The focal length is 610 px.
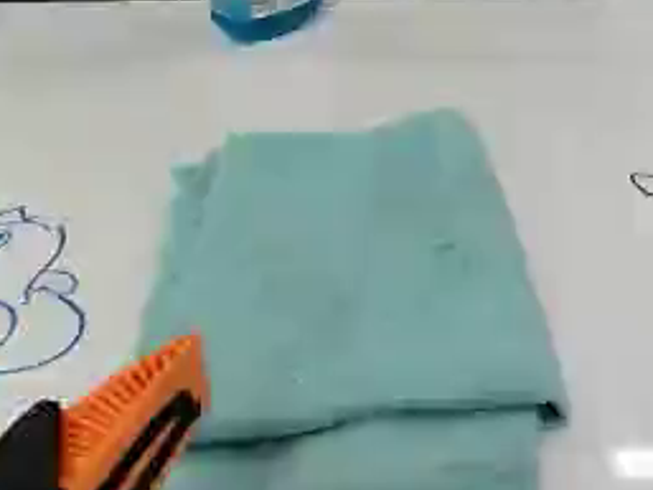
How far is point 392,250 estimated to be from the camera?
0.326 meters

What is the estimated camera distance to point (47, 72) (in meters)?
0.557

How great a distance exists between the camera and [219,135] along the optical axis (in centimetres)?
45.6

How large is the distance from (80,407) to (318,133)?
29.2 cm

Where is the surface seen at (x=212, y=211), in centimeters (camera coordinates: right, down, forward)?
(-6.5, -2.0, 36.9)

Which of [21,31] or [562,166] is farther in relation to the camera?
[21,31]

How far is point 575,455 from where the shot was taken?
0.239 metres

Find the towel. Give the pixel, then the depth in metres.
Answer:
(351, 283), 0.311 metres

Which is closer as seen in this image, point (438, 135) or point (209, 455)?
point (209, 455)

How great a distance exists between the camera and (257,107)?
0.479 m

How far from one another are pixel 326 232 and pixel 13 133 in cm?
27.9

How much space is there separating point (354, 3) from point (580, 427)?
0.505 metres

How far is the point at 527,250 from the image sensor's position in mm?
329

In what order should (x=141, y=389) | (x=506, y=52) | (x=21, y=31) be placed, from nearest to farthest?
1. (x=141, y=389)
2. (x=506, y=52)
3. (x=21, y=31)

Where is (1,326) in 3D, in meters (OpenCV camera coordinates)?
(-0.161, 0.040, 0.340)

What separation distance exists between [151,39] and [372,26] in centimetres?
20.6

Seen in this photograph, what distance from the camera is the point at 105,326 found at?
33.0 centimetres

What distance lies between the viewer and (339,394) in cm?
26.4
